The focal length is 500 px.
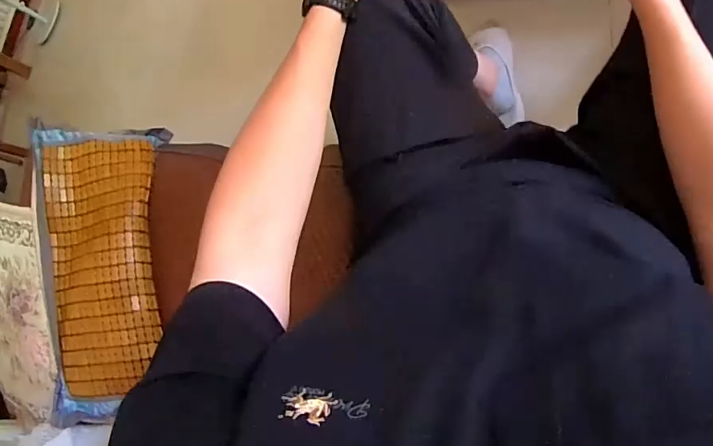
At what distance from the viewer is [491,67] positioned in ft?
2.879

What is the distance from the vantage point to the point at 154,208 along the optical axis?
947 mm

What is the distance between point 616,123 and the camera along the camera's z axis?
1.510 ft

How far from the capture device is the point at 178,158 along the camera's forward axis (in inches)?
39.87

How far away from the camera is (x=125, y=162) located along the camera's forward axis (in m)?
0.941

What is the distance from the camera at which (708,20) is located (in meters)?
0.354

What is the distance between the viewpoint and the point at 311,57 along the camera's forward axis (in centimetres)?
44.6
